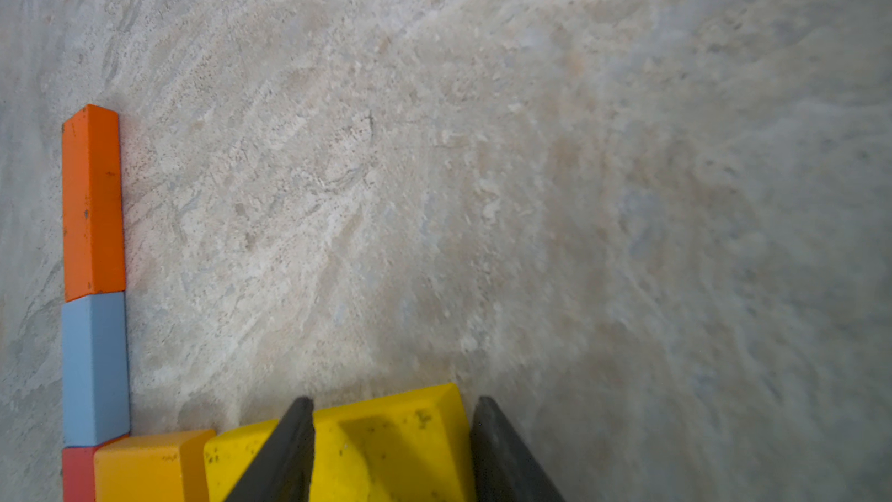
In the end effector's own frame, reaching the yellow block near <150, 470> takes a move of 91 mm left, 54 mm down and 18 mm forward.
The lateral correction needed for the orange block near <95, 258> is to the left.
